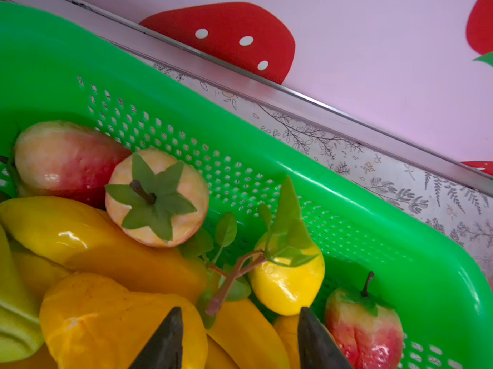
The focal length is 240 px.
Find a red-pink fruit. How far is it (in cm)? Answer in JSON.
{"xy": [67, 158], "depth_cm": 13.4}
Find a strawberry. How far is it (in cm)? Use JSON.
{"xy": [236, 31], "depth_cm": 22.1}
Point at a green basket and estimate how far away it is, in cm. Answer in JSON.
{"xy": [7, 67], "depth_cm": 11.6}
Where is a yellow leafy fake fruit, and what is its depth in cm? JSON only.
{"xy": [100, 321], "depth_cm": 10.6}
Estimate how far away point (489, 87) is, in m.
0.216
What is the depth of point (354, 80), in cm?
24.3
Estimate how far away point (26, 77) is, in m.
0.122
